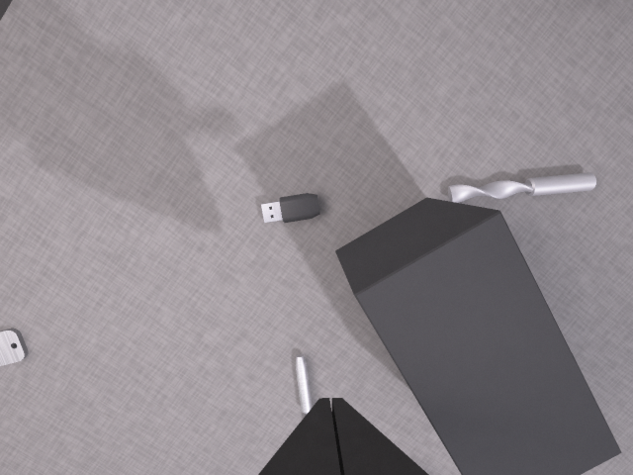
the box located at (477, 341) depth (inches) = 6.4
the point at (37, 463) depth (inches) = 10.5
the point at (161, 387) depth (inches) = 10.3
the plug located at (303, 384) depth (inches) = 10.1
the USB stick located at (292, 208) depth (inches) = 9.3
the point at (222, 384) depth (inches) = 10.3
